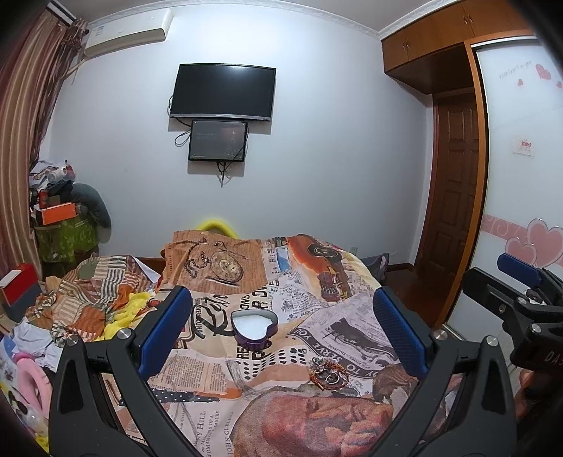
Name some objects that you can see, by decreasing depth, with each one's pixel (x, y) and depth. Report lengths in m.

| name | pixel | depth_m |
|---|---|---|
| brown wooden door | [447, 222] | 1.623 |
| yellow ring | [208, 225] | 1.537 |
| black wall-mounted television | [201, 90] | 1.225 |
| yellow cloth | [136, 302] | 0.518 |
| heart-shaped box | [253, 329] | 0.402 |
| beaded bracelet | [326, 374] | 0.281 |
| patterned blanket | [229, 399] | 0.242 |

